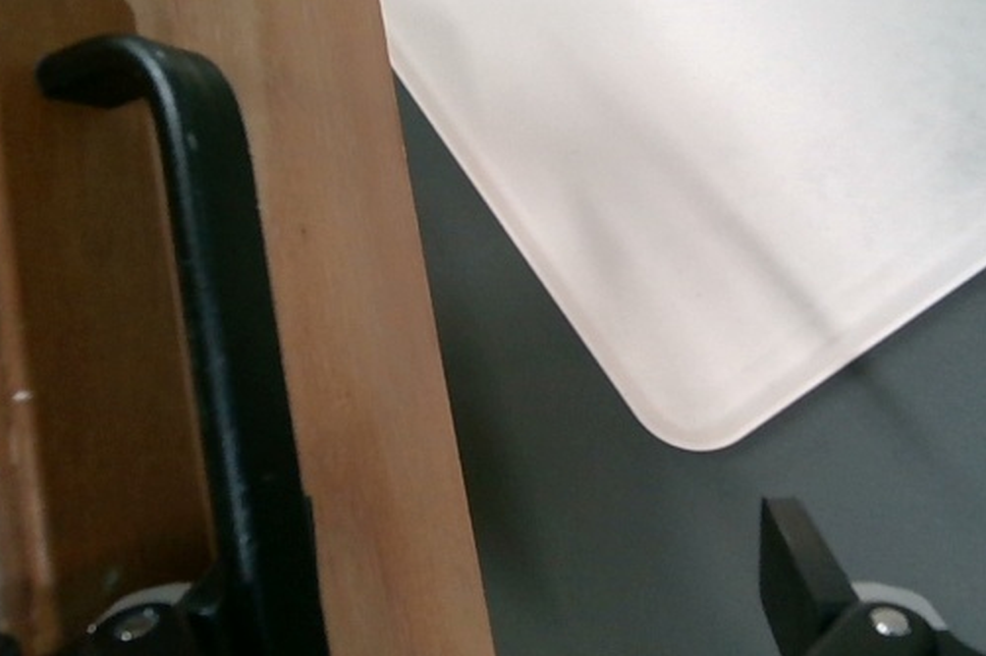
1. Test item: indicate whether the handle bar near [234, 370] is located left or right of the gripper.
Left.
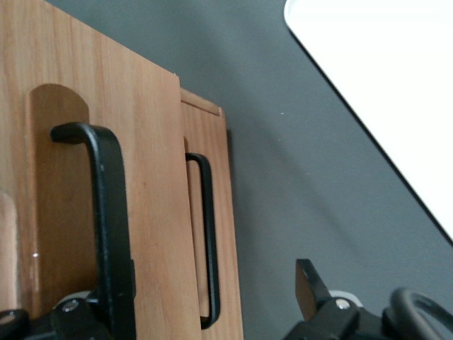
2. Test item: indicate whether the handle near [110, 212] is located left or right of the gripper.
Left.
